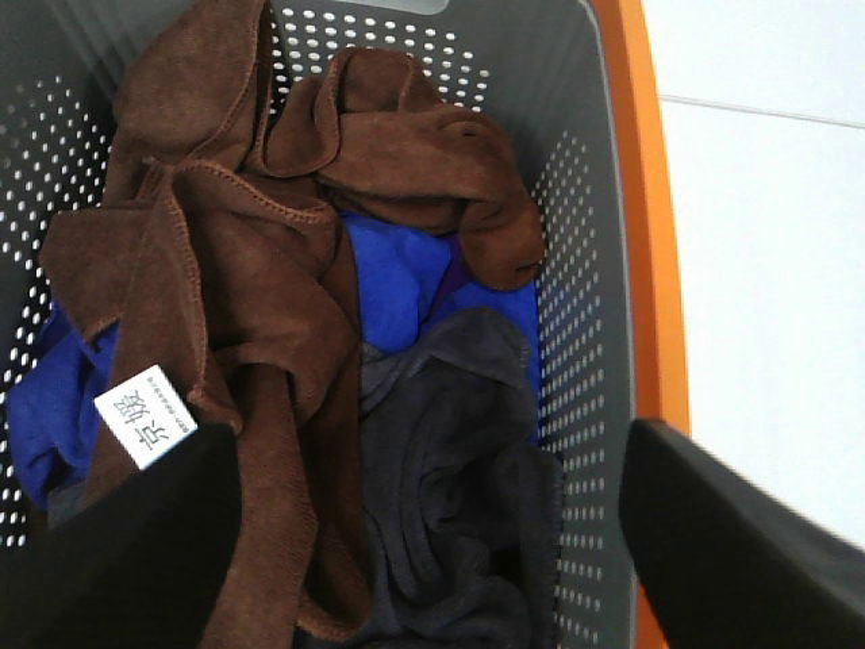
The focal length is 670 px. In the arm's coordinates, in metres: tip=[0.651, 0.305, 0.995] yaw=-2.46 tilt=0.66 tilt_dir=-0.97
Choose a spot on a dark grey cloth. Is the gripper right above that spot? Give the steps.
Dark grey cloth: at (453, 499)
Where the gripper would land: (394, 487)
Error right in the image ~ 0.026 m
Error up in the image ~ -0.004 m
Image right, in the arm's axes = (cos(yaw), sin(yaw)) = (cos(-2.46), sin(-2.46)) = (-0.777, -0.630)
Image up, in the arm's axes = (-sin(yaw), cos(yaw)) = (0.630, -0.777)
Move = error right * image right + error up * image up = 0.026 * (-0.777, -0.630) + (-0.004) * (0.630, -0.777) = (-0.023, -0.013) m
New position = tip + move = (0.651, 0.305) + (-0.023, -0.013) = (0.628, 0.292) m
Distance to move = sqrt((-0.023)**2 + (-0.013)**2) = 0.026 m
Lined up (within 0.02 m)? 0.026 >= 0.02, so no
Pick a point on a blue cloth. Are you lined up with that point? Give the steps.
Blue cloth: at (391, 277)
Where the gripper would land: (394, 487)
Error right in the image ~ -0.003 m
Error up in the image ~ 0.103 m
Image right, in the arm's axes = (cos(yaw), sin(yaw)) = (cos(-2.46), sin(-2.46)) = (-0.777, -0.630)
Image up, in the arm's axes = (-sin(yaw), cos(yaw)) = (0.630, -0.777)
Move = error right * image right + error up * image up = -0.003 * (-0.777, -0.630) + 0.103 * (0.630, -0.777) = (0.067, -0.078) m
New position = tip + move = (0.651, 0.305) + (0.067, -0.078) = (0.718, 0.227) m
Distance to move = sqrt(0.067**2 + (-0.078)**2) = 0.103 m
Lined up (within 0.02 m)? 0.103 >= 0.02, so no
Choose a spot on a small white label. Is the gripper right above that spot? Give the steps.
Small white label: at (146, 417)
Where the gripper would land: (394, 487)
Error right in the image ~ -0.094 m
Error up in the image ~ 0.024 m
Image right, in the arm's axes = (cos(yaw), sin(yaw)) = (cos(-2.46), sin(-2.46)) = (-0.777, -0.630)
Image up, in the arm's axes = (-sin(yaw), cos(yaw)) = (0.630, -0.777)
Move = error right * image right + error up * image up = -0.094 * (-0.777, -0.630) + 0.024 * (0.630, -0.777) = (0.088, 0.041) m
New position = tip + move = (0.651, 0.305) + (0.088, 0.041) = (0.739, 0.346) m
Distance to move = sqrt(0.088**2 + 0.041**2) = 0.097 m
Lined up (within 0.02 m)? 0.097 >= 0.02, so no
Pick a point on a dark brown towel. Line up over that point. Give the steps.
Dark brown towel: at (243, 244)
Where the gripper would land: (394, 487)
Error right in the image ~ -0.067 m
Error up in the image ~ 0.098 m
Image right, in the arm's axes = (cos(yaw), sin(yaw)) = (cos(-2.46), sin(-2.46)) = (-0.777, -0.630)
Image up, in the arm's axes = (-sin(yaw), cos(yaw)) = (0.630, -0.777)
Move = error right * image right + error up * image up = -0.067 * (-0.777, -0.630) + 0.098 * (0.630, -0.777) = (0.114, -0.034) m
New position = tip + move = (0.651, 0.305) + (0.114, -0.034) = (0.765, 0.271) m
Distance to move = sqrt(0.114**2 + (-0.034)**2) = 0.119 m
Lined up already (within 0.02 m)? 0.119 >= 0.02, so no
